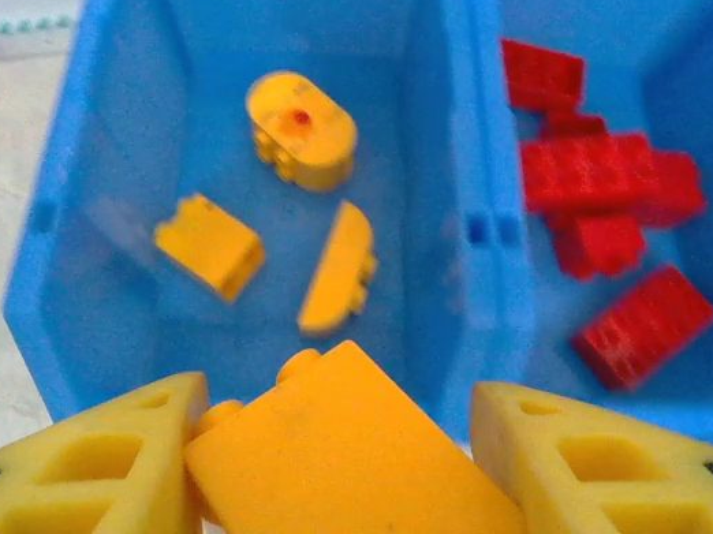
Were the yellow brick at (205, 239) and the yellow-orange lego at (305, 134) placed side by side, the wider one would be the yellow-orange lego.
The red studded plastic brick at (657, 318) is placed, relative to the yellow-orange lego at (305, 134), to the right in this shot.
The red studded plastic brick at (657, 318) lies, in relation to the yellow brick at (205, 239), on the right side of it in the image.
